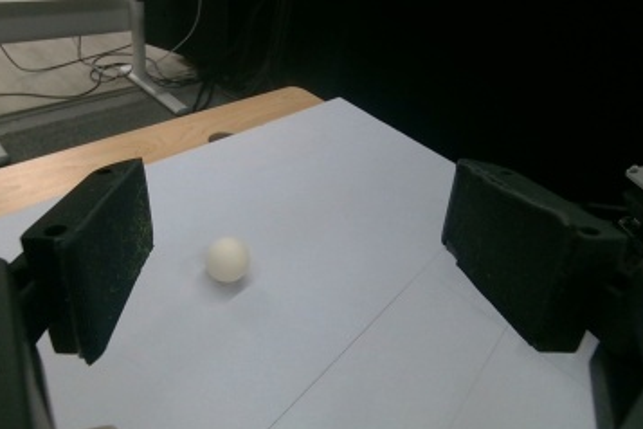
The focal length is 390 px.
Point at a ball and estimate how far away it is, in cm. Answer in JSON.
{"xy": [227, 260], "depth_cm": 33.3}
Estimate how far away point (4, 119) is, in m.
1.60
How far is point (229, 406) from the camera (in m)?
0.27
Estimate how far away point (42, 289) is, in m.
0.07
